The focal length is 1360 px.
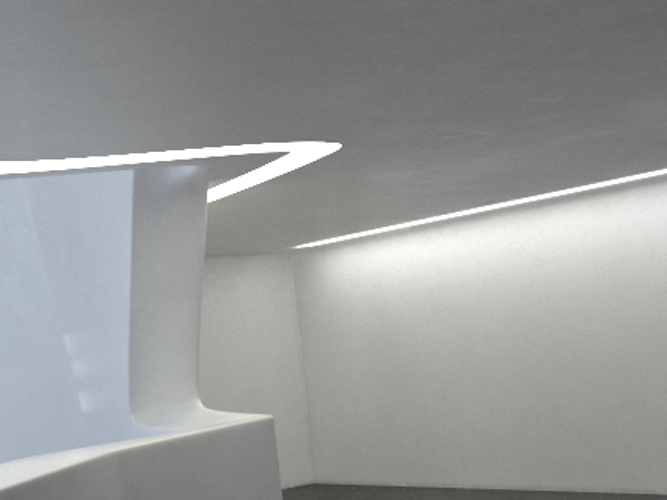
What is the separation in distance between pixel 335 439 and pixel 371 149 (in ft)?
36.6

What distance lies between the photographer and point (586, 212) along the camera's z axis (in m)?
17.7

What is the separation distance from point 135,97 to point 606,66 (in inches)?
124

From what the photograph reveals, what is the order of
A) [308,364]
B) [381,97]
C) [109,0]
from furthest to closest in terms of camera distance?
[308,364] → [381,97] → [109,0]

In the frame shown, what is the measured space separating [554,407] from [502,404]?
96 centimetres

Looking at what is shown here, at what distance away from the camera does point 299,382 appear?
22.5 metres

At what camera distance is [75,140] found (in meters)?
8.83

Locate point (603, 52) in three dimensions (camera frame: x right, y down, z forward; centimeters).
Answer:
(165, -120, 856)

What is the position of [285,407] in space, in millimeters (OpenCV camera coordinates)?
(-783, 2584, 22228)

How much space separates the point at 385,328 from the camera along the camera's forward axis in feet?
68.4

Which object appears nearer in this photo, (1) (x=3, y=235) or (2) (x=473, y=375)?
(1) (x=3, y=235)

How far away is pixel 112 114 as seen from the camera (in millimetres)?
8165

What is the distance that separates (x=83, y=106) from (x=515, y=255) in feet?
38.1

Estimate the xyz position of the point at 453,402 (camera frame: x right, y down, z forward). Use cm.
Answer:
(173, 222, 1975)

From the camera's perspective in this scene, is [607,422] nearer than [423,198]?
No

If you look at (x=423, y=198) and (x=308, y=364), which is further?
(x=308, y=364)

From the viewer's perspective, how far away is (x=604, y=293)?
57.5ft

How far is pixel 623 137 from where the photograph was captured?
12.5 meters

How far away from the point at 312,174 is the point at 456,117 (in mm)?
2663

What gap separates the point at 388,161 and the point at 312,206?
10.9ft

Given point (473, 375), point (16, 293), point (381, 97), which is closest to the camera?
point (381, 97)

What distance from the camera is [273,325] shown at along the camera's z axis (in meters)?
22.3

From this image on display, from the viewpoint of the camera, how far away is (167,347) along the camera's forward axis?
1334 cm
